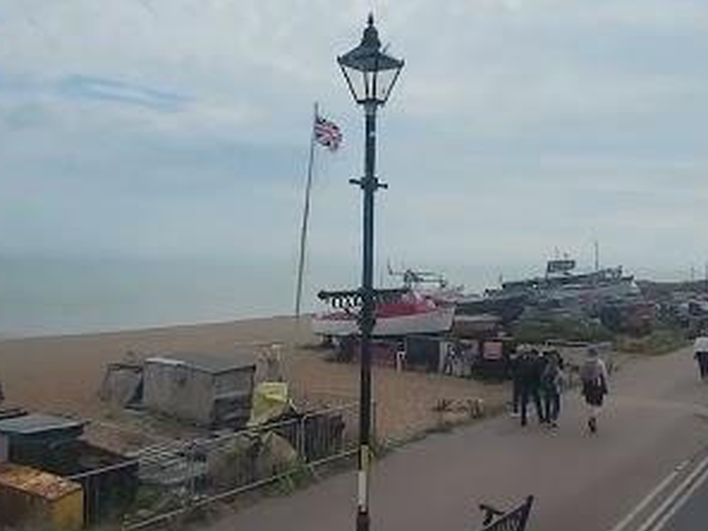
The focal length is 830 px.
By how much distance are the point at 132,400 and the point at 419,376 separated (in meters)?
9.28

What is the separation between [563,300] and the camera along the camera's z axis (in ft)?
171

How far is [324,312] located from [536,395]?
796 inches

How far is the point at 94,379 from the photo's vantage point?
88.2 feet

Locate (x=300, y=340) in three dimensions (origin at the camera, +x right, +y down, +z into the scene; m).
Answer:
(-2.67, 3.89, 43.09)

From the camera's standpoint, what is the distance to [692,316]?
46148 mm

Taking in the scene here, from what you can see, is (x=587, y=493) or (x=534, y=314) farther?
(x=534, y=314)

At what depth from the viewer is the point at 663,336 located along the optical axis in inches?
1467

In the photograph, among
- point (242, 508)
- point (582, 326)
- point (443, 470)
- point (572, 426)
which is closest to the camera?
point (242, 508)

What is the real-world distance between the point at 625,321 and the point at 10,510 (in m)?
35.0

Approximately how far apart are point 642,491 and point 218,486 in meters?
6.59

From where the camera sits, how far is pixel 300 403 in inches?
832

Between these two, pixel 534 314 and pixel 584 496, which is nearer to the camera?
pixel 584 496

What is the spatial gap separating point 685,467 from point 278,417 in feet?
24.7

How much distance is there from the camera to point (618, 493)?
41.7 feet

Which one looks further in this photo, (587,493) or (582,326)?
(582,326)

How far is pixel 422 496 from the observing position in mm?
12642

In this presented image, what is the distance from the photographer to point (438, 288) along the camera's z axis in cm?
6441

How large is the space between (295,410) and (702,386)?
13.7m

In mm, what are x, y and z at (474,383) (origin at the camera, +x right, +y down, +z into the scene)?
(3712, 3611, 25003)

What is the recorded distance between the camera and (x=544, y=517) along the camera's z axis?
37.5ft

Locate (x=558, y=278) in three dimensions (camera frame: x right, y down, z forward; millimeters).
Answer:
(17831, 1166, 70702)

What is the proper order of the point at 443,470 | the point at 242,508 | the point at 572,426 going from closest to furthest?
1. the point at 242,508
2. the point at 443,470
3. the point at 572,426
